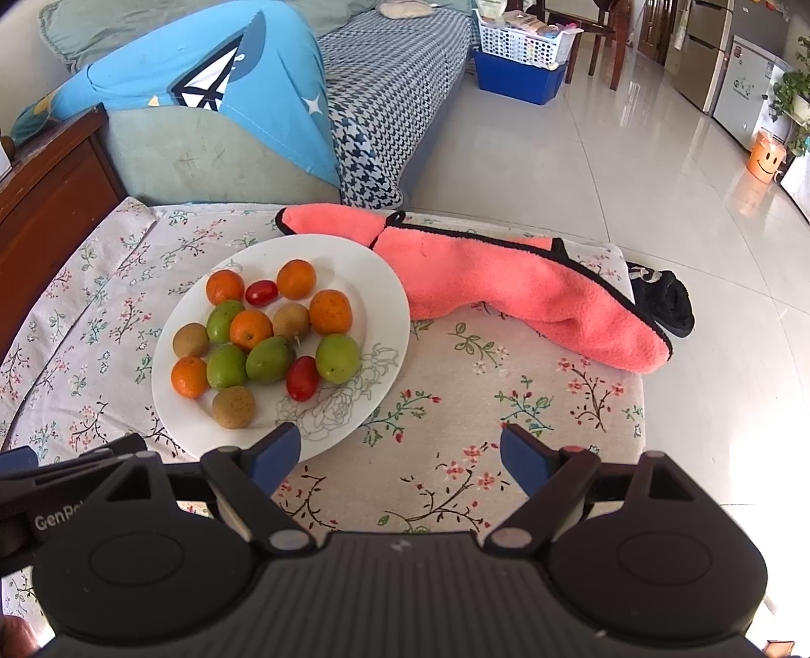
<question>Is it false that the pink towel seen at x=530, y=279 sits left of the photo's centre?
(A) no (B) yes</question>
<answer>(B) yes</answer>
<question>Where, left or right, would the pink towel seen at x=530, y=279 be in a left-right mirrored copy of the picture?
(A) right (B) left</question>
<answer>(B) left</answer>
